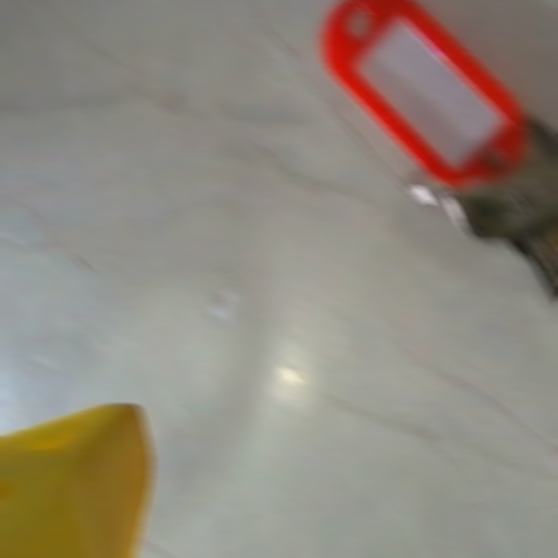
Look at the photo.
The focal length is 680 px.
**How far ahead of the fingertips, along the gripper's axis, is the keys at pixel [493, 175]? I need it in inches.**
2 in

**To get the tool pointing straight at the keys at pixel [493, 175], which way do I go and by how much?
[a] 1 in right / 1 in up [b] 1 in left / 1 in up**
a

